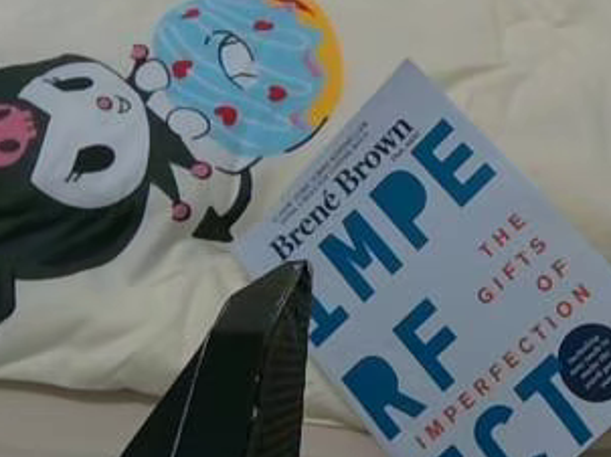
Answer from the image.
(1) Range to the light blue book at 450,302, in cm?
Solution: The camera is 39.7cm from the light blue book at 450,302.
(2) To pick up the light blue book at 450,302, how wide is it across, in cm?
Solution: Roughly 13.5cm.
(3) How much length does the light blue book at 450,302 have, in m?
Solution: I'd put the light blue book at 450,302 at 0.191m.
